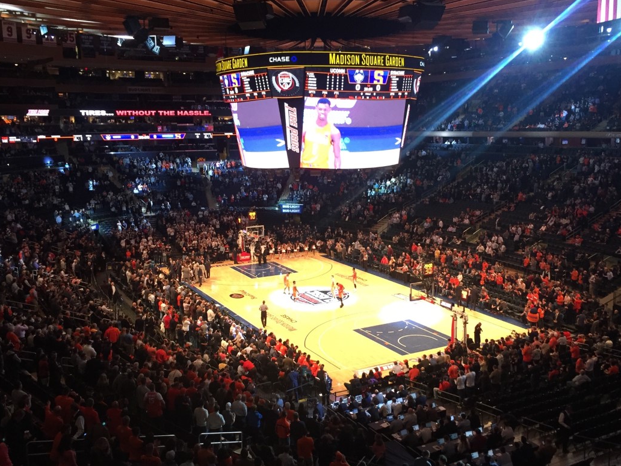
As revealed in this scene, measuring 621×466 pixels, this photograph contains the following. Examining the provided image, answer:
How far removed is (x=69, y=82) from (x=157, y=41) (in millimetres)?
33716

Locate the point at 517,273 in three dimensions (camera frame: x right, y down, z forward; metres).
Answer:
(8.51, 1.65, 24.07)

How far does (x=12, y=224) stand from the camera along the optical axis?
25.7 m

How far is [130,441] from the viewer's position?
765 cm

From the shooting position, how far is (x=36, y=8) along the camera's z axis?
11.4m

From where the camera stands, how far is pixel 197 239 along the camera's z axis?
3105 cm

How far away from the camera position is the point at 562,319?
1945 cm

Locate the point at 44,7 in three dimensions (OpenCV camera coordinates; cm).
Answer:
(-498, -422, 1115)

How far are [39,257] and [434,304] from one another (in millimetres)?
15834

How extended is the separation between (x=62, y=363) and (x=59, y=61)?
32363 mm

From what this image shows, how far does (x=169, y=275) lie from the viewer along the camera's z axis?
25.9 meters

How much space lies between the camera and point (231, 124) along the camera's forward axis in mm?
49923

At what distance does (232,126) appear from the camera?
5058cm

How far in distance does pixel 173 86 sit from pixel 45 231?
940 inches

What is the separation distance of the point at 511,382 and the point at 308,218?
79.6 ft

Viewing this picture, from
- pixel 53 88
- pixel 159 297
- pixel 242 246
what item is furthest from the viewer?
pixel 53 88

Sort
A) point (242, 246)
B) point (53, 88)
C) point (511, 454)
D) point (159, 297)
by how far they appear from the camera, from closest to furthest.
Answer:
point (511, 454) < point (159, 297) < point (242, 246) < point (53, 88)

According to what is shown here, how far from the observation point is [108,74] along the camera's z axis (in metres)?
46.8

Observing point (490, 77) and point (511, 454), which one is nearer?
point (511, 454)

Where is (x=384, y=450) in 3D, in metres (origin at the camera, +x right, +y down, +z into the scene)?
(1.18, 3.46, 9.39)

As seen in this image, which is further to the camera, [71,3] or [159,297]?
[159,297]

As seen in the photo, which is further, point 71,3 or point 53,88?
point 53,88

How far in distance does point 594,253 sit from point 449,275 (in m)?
5.75
